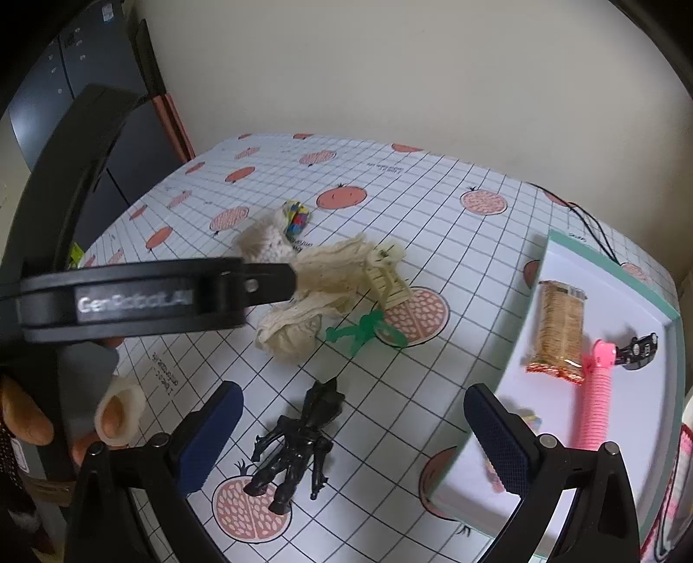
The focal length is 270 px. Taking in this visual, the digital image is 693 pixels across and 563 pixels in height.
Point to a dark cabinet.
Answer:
(87, 77)

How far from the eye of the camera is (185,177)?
58.6 cm

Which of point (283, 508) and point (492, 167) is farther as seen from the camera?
point (492, 167)

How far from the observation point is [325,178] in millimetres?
402

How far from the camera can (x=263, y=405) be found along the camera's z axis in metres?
0.201

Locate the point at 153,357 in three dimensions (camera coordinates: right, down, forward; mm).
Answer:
(-233, 61, 245)

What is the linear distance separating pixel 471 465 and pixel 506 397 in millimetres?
60

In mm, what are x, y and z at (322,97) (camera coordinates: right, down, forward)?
(-75, -532, 524)

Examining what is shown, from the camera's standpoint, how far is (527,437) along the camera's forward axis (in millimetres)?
63

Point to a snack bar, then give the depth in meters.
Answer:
[561,329], 0.168 meters

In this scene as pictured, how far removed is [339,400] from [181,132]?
1868mm

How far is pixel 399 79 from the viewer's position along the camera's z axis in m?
0.385

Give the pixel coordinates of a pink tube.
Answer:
(596, 394)

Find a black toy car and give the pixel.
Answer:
[639,347]

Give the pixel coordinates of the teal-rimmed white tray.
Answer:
(607, 268)

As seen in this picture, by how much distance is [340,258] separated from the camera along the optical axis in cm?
19.5

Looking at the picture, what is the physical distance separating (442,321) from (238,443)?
0.665ft

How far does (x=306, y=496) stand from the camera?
0.154m

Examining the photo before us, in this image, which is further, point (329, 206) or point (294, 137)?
point (294, 137)

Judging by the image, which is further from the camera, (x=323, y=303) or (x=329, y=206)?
(x=329, y=206)

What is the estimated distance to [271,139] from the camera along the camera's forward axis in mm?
605

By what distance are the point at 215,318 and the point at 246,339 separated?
19.1 cm
